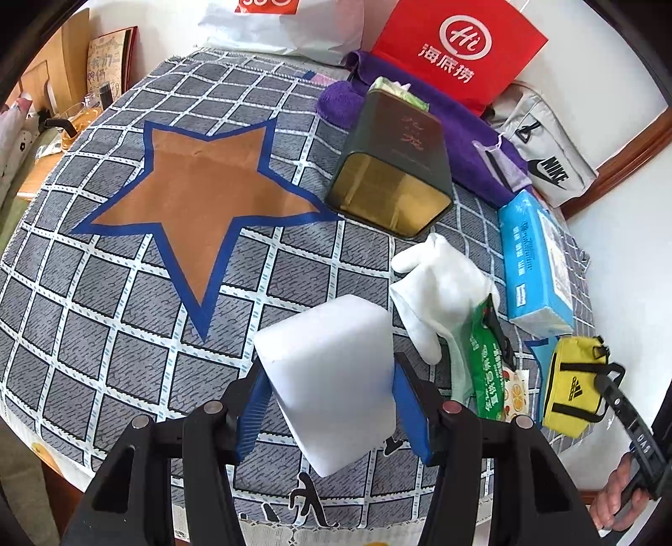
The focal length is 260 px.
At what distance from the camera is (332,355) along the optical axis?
3.49 inches

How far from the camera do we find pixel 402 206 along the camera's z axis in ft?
0.56

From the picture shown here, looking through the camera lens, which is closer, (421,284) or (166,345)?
(166,345)

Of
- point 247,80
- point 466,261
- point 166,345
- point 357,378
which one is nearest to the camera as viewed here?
point 357,378

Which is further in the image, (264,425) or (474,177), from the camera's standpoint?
(474,177)

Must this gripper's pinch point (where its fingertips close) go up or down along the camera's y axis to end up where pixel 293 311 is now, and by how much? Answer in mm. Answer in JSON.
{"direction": "up", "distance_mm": 23}

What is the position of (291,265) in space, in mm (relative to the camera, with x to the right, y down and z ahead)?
(-26, -17, 163)

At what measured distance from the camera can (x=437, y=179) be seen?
150 mm

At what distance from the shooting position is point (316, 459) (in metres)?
0.10

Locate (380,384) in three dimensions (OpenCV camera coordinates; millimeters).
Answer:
(20, 39, 102)

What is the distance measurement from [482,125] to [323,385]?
49.7cm

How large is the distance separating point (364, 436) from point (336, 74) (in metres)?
0.42

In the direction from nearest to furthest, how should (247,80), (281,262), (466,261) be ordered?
(281,262) < (466,261) < (247,80)

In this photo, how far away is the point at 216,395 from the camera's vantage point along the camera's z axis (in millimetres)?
124

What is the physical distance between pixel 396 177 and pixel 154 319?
0.17 m

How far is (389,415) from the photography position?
11.1 centimetres

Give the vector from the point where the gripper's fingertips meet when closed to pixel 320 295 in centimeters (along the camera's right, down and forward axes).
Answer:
(-0.7, -3.2, 3.1)

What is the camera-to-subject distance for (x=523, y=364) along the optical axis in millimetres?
212

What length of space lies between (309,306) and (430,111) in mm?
378

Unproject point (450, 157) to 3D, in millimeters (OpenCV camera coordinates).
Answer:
(129, -147, 234)

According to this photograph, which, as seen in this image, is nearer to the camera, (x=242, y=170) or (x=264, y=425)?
(x=264, y=425)

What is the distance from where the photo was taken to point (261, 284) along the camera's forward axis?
0.495 ft

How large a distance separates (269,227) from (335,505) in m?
0.18

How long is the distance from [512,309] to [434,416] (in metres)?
0.22

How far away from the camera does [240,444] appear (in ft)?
0.21

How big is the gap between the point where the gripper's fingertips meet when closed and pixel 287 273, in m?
0.06

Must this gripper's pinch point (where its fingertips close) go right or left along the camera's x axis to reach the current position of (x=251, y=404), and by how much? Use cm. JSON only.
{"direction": "left", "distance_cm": 2.7}
